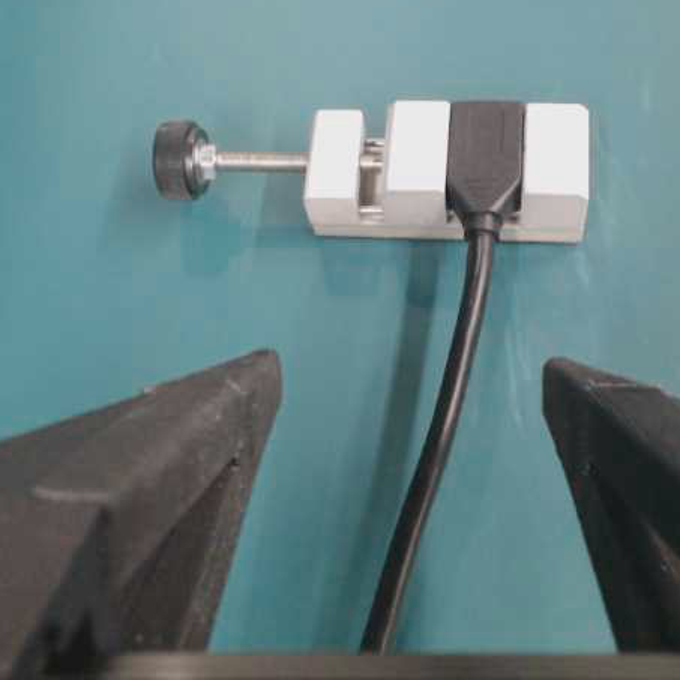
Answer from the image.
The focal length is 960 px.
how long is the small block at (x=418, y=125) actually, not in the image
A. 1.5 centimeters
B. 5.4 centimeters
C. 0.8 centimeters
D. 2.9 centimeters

D. 2.9 centimeters

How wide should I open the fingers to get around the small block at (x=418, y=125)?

1.4 centimeters

